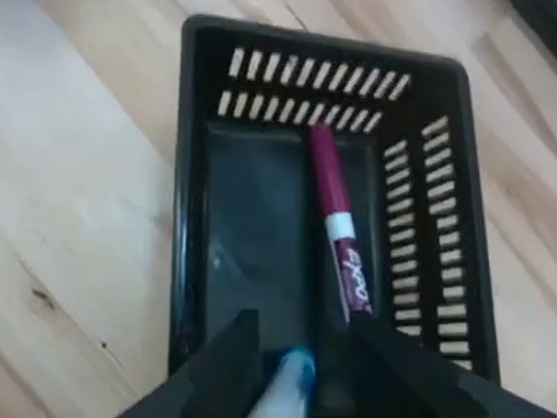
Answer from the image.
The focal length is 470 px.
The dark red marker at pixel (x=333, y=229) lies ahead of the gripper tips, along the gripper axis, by 8.6 cm.
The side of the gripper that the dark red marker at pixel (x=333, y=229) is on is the right.
